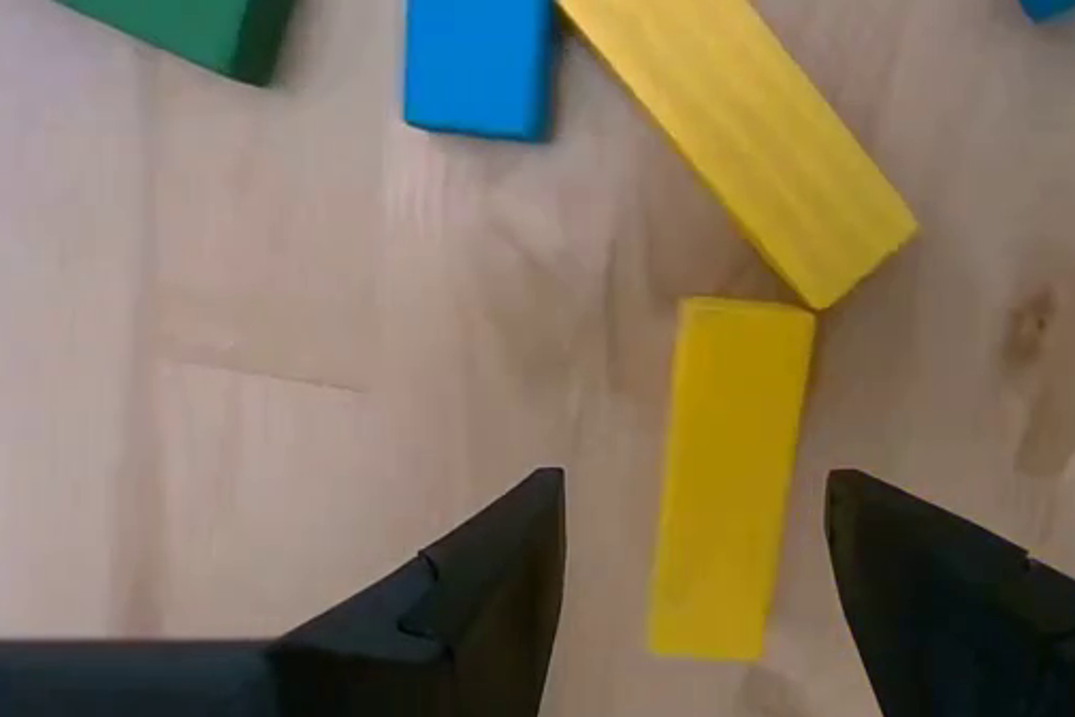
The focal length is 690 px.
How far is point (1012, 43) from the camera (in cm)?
13.1
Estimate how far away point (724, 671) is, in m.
0.17
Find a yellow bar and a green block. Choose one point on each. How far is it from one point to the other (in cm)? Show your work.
Yellow bar: pixel (745, 340), depth ≈ 12.5 cm
Green block: pixel (225, 33), depth ≈ 12.1 cm
Difference in the image plane ≈ 10.7 cm
Depth difference = 12.5 − 12.1 = 0.4 cm
Distance = √(difference in the image plane² + depth difference²) = √(10.7² + 0.4²) = 10.7 cm
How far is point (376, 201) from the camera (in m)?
0.14
